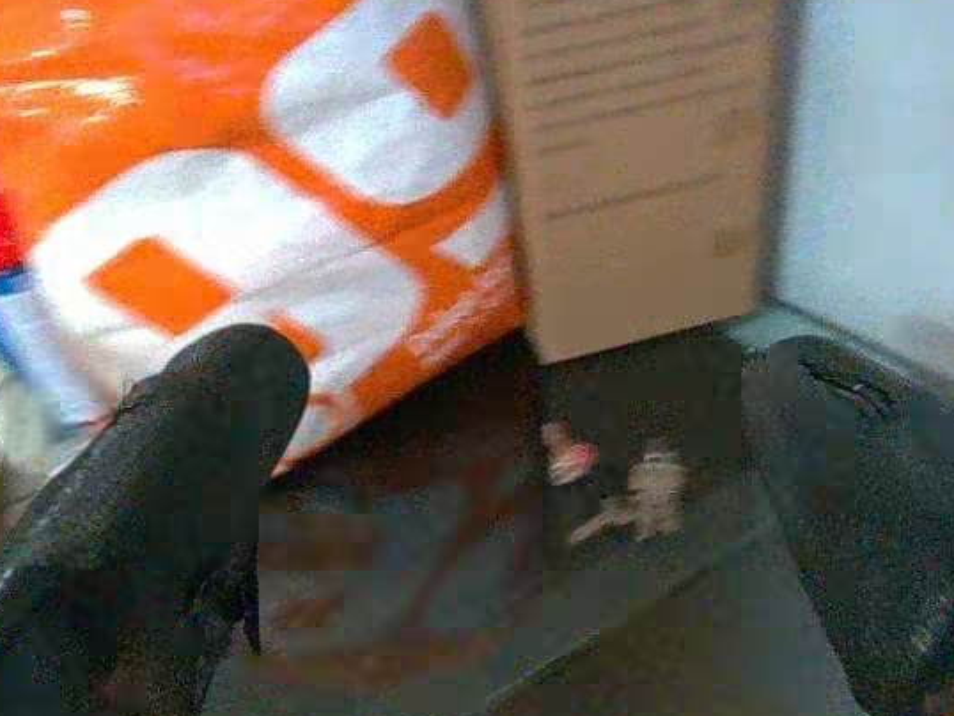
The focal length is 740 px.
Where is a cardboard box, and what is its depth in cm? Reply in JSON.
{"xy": [637, 105], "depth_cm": 43.7}
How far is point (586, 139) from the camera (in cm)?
44.2
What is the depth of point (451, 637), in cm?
36.5
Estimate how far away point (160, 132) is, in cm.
37.0
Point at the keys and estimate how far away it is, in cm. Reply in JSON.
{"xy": [626, 500], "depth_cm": 41.2}
